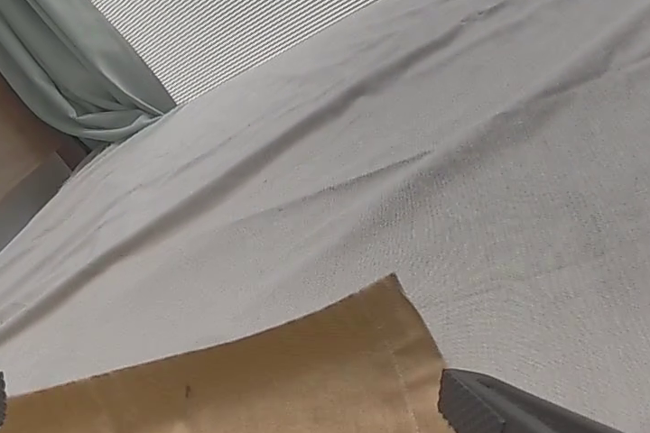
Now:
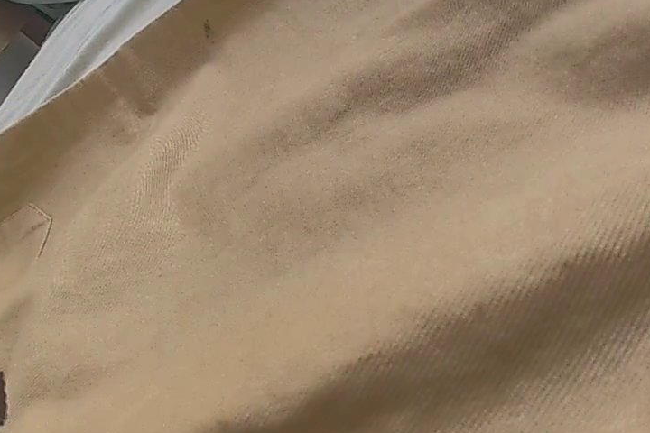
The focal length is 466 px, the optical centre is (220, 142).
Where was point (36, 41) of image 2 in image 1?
[66, 165]
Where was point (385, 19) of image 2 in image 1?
out of view
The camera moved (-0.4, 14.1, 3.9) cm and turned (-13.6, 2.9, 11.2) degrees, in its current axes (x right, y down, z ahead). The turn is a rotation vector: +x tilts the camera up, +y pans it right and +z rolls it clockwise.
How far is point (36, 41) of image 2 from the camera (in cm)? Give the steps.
Match in image 1: (66, 165)
Lens distortion: too large to triangulate
Estimated depth ≈ 127.1 cm
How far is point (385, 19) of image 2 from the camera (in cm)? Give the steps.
Match in image 1: out of view, so can't triangulate
Estimated depth ≈ 12.7 cm
